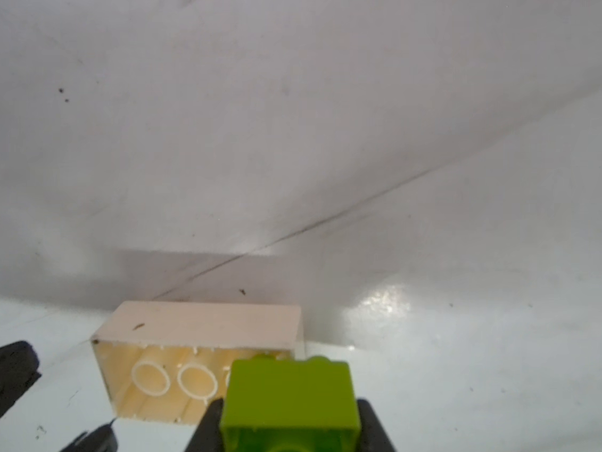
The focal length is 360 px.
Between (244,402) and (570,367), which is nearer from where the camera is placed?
(244,402)

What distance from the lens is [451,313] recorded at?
114mm

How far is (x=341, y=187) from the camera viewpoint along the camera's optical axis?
0.10 meters

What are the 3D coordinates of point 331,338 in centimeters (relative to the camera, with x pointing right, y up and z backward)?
(1.0, -3.6, -12.4)

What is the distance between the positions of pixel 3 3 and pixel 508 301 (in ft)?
0.55

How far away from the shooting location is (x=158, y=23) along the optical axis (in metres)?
0.09

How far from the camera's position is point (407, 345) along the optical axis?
0.12m

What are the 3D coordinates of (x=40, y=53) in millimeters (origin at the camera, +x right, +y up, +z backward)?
(-76, 47, -100)

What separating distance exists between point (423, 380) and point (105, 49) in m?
0.14

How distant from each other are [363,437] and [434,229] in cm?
5.5

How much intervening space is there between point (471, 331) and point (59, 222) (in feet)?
0.47

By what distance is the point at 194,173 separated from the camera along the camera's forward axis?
0.11m

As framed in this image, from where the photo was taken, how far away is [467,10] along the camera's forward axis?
0.277 feet

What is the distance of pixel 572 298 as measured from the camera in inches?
4.22

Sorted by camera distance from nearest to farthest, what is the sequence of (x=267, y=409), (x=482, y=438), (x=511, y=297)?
(x=267, y=409)
(x=511, y=297)
(x=482, y=438)

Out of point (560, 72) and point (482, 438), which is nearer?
point (560, 72)

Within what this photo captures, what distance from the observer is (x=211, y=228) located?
11.4 cm

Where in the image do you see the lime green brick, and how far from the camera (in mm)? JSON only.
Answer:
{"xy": [291, 394], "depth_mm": 86}
